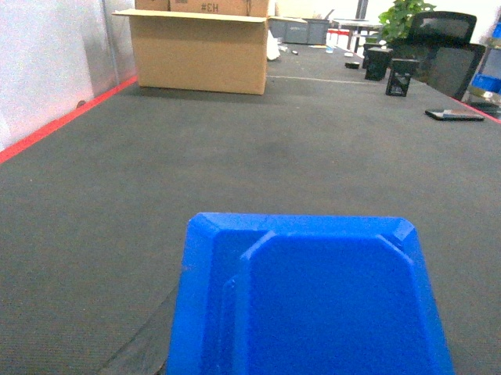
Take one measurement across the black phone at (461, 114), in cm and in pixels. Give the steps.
Real size ≈ 17.7 cm
Edges: (426, 114), (481, 115)
Size in pixels = √((481 − 426)² + (115 − 114)²) = 55 px
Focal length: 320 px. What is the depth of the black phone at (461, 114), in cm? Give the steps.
Depth = focal length × real size ÷ size in pixels = 320 × 17.7 ÷ 55 = 103.0 cm
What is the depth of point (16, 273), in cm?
36.8
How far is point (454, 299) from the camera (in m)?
0.366
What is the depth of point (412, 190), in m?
0.590
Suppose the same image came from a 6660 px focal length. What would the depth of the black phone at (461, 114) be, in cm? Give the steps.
Depth = focal length × real size ÷ size in pixels = 6660 × 17.7 ÷ 55 = 2143.3 cm
